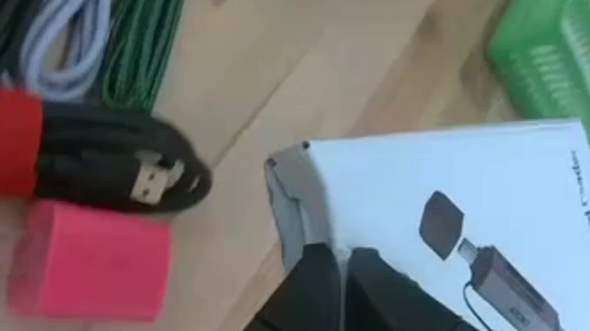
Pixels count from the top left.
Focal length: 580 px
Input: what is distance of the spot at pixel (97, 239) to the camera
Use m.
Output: The spot at pixel (97, 239) sits about 0.168 m away.
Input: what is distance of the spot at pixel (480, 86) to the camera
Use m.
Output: The spot at pixel (480, 86) sits about 0.373 m away.
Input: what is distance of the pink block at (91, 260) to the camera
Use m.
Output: The pink block at (91, 260) sits about 0.166 m away.
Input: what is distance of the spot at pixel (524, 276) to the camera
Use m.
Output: The spot at pixel (524, 276) sits about 0.146 m away.
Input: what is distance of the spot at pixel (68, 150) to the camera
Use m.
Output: The spot at pixel (68, 150) sits about 0.175 m away.
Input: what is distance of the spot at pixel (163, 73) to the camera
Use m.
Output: The spot at pixel (163, 73) sits about 0.212 m away.
